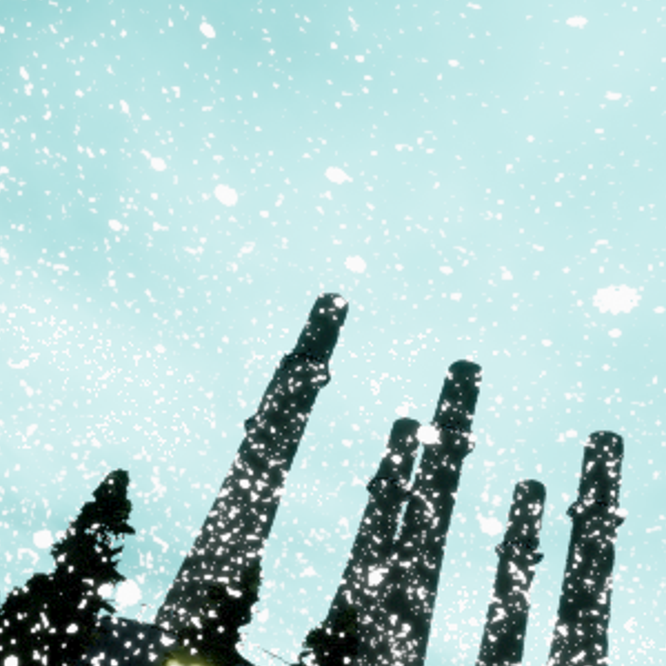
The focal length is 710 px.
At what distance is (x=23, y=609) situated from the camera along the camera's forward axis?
34.2 m

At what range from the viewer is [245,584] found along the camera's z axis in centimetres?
3276

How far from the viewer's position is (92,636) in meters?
34.3

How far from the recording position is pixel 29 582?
3277 centimetres

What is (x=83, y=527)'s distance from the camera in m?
36.1
